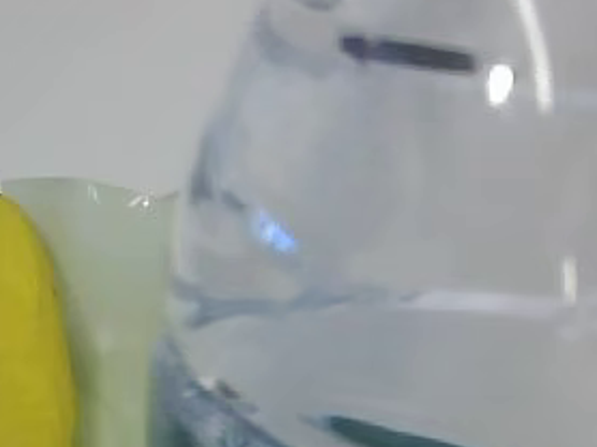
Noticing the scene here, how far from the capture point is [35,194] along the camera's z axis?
44.9 cm

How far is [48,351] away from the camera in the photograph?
0.407 meters

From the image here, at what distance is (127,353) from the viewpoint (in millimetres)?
442

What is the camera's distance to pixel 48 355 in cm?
40.6

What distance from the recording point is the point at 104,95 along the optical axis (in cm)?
58.5

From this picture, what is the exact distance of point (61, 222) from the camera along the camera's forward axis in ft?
1.462

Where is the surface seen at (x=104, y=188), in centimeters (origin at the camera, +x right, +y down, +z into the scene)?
(-7.9, -1.4, 44.5)

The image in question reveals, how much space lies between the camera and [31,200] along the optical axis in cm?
44.8

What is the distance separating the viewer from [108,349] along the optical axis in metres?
0.445

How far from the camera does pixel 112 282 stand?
17.50 inches
